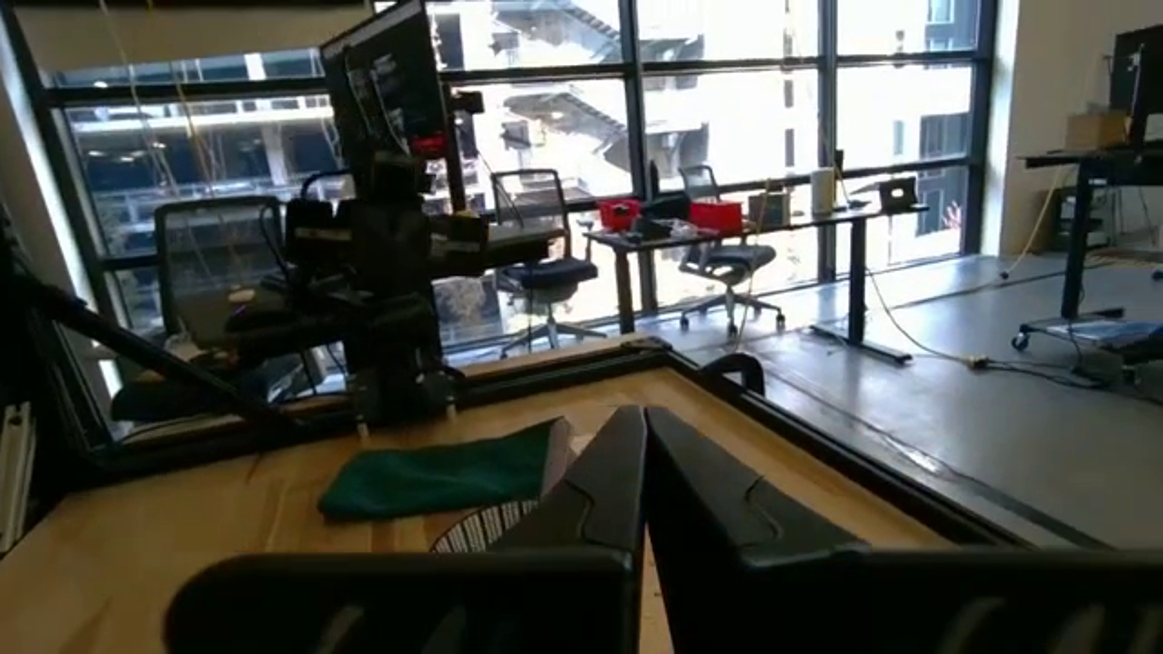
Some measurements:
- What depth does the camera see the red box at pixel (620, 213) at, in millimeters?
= 2953
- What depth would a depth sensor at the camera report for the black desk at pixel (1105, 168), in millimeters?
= 2816
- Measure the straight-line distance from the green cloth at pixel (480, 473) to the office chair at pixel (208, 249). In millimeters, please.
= 2074
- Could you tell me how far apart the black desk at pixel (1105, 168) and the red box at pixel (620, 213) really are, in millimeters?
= 2347
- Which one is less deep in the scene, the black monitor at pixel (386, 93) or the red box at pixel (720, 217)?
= black monitor
